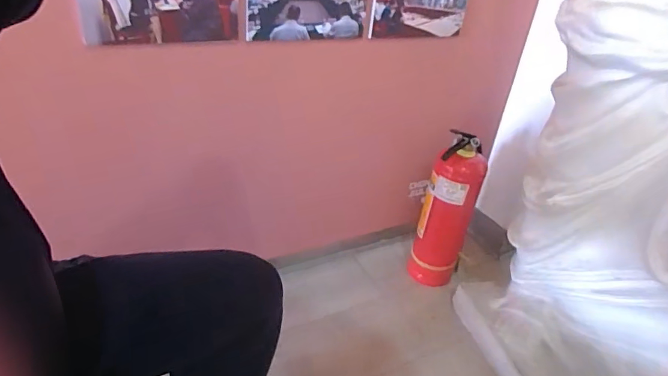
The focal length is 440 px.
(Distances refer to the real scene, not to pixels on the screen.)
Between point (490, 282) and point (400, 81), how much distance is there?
59.9 centimetres

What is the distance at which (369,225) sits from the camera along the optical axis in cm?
133.8

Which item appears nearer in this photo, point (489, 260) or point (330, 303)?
point (330, 303)

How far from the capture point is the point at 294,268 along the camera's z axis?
4.191ft

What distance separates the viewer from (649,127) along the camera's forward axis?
72.6 centimetres

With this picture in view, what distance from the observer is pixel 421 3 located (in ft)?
3.20

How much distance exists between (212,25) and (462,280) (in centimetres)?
94.6

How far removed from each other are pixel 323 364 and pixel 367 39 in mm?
746

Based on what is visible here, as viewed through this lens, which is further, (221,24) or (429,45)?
(429,45)

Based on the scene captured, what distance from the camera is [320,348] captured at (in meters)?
1.08

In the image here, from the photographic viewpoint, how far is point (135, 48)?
2.514 ft

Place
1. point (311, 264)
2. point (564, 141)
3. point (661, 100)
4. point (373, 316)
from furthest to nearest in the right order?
1. point (311, 264)
2. point (373, 316)
3. point (564, 141)
4. point (661, 100)

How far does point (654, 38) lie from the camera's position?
0.63m

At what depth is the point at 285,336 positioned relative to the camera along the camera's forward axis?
1.10 m

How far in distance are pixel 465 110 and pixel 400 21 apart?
33.2 cm

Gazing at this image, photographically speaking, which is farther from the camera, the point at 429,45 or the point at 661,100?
the point at 429,45

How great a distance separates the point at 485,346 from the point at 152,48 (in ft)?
3.17

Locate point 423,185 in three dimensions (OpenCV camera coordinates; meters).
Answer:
(0.264, -0.006, 1.309)

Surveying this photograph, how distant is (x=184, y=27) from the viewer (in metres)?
0.77

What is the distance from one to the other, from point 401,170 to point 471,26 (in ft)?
1.38

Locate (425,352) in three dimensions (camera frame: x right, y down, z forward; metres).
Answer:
(0.221, 0.396, 1.067)

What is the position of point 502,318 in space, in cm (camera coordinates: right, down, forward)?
(41.2, 31.8, 108.3)

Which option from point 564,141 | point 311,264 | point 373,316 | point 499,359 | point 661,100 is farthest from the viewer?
point 311,264
